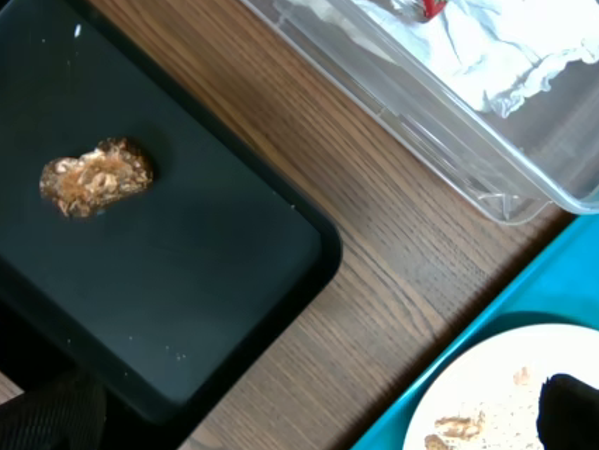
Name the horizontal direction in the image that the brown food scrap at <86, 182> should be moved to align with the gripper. Right
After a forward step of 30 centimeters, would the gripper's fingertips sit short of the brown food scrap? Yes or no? No
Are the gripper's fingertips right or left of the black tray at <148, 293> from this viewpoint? Right
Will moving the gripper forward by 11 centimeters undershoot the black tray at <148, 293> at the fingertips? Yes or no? Yes
